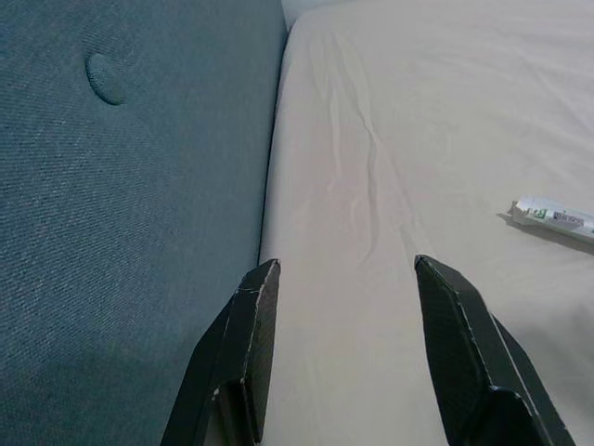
What's the distance to the spot at pixel column 227, row 364 from the camera position in cm? No need to be exact. Just the number.
7
What's the distance to the spot at pixel column 130, row 22 from the camera position in cm? No need to be exact. Just the number.
18
What's the distance to the spot at pixel column 497, row 328 from the camera position in cm? No need to be exact. Just the number.
8
What's the distance to the spot at pixel column 289, row 174 from the camera position in cm? No need to be exact. Just the number.
45
What's the distance to the spot at pixel column 386, row 357 from the camera position in cm? No need to be exact. Just the number.
30
